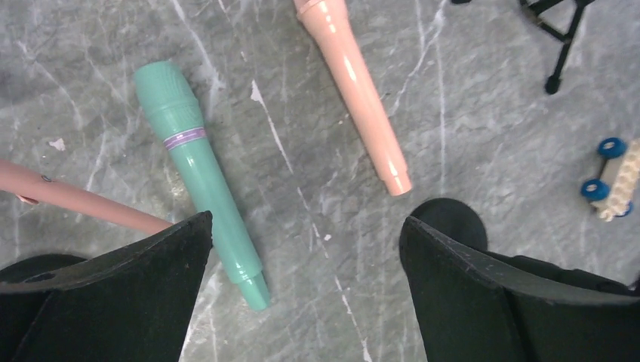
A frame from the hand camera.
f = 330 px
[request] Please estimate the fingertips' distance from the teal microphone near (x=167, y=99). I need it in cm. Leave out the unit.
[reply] 18.3
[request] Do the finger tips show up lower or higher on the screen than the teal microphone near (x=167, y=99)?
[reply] lower
